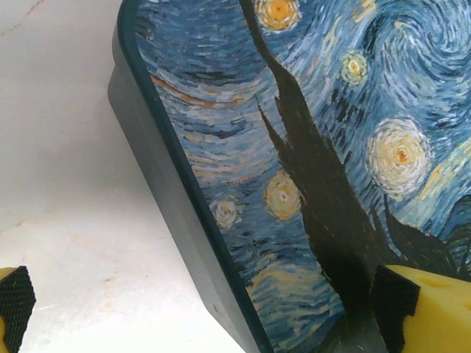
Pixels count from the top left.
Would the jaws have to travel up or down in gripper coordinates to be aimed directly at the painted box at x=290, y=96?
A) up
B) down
A) up
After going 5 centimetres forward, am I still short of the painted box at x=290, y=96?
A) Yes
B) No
B) No
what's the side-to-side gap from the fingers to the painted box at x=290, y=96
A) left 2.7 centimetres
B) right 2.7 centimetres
B) right 2.7 centimetres
